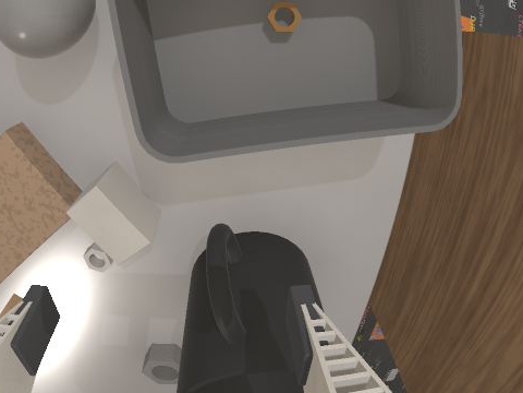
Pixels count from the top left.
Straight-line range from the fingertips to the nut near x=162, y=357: 19.0 cm.
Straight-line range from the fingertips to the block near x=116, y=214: 8.3 cm.
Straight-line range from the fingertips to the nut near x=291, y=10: 15.4 cm.
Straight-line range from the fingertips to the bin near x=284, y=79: 13.7 cm.
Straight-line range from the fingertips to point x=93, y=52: 15.0 cm.
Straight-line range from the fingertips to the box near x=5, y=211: 15.7 cm.
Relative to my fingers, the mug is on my right.
